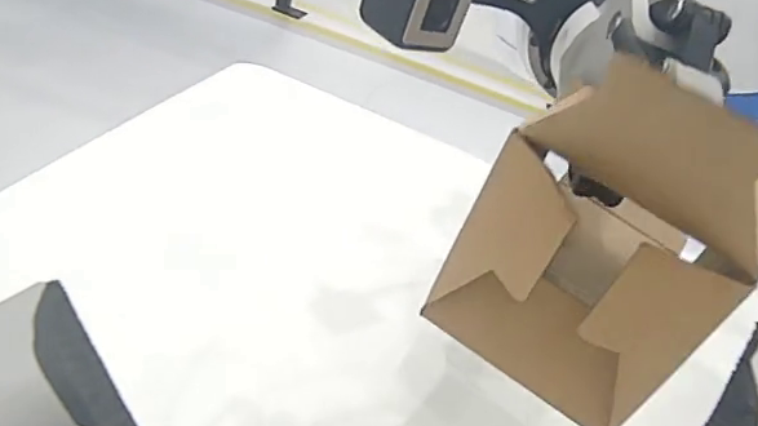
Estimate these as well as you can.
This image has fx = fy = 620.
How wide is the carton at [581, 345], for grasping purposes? 8.0cm
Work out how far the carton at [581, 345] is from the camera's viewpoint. 21.1cm
